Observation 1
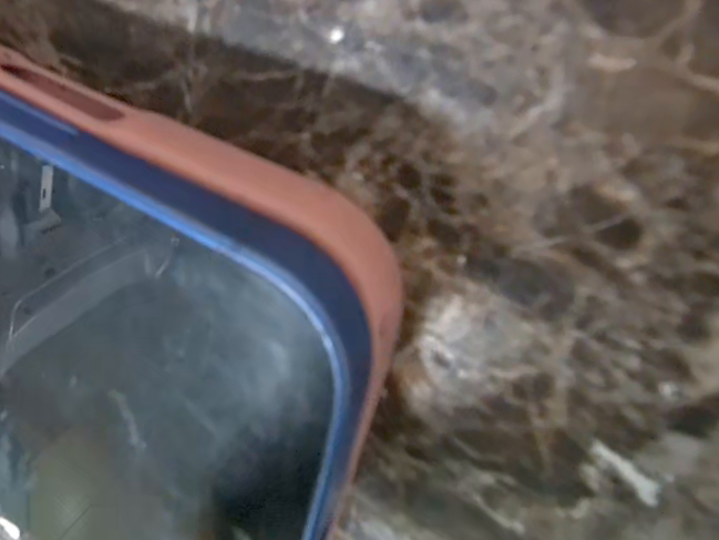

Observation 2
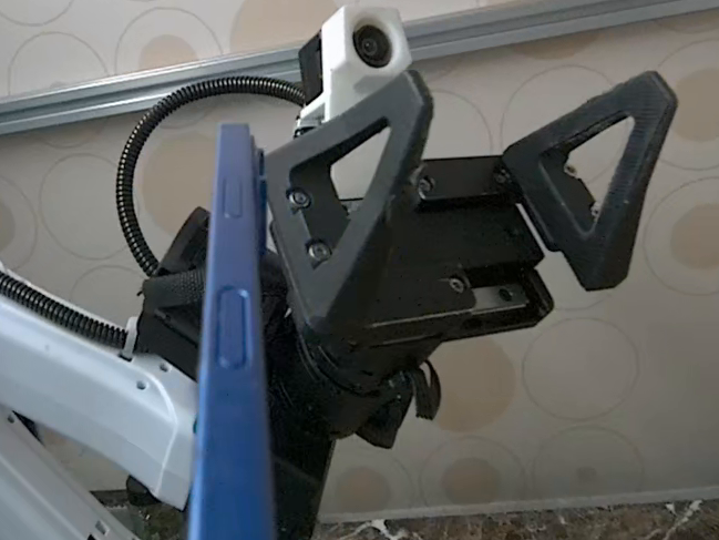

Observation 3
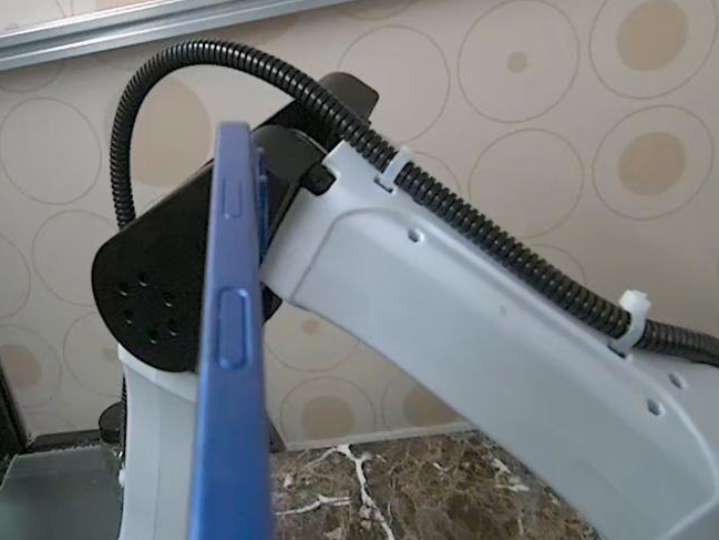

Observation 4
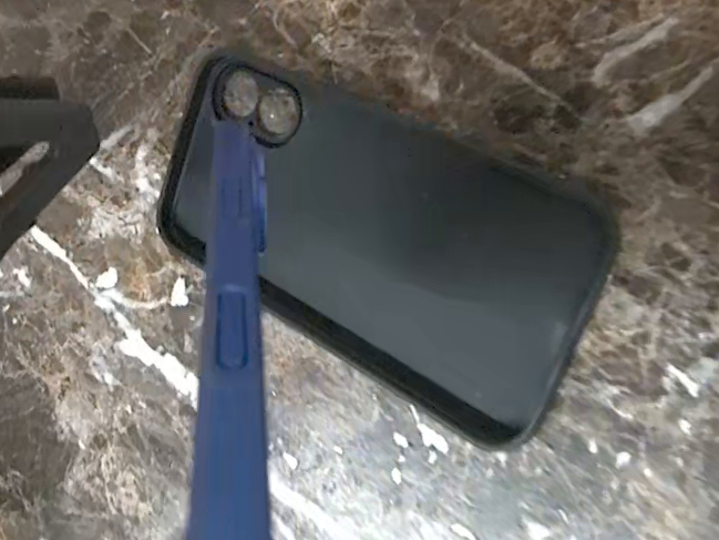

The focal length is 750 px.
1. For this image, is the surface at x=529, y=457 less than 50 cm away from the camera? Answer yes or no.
Yes
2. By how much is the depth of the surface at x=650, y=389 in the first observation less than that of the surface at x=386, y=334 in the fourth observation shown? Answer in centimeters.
15.6
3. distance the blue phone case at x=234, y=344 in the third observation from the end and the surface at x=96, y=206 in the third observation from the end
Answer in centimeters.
64.5
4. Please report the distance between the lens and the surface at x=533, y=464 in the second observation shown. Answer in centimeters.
80.8
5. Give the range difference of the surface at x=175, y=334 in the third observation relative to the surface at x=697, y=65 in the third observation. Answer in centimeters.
-41.6
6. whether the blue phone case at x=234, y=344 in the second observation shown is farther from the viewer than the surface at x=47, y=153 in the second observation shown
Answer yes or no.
No
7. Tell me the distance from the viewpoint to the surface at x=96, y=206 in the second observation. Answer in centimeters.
70.0
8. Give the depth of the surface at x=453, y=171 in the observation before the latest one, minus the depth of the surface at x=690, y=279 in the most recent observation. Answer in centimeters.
51.6
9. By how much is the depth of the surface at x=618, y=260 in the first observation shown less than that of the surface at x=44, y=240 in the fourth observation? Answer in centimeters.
23.0
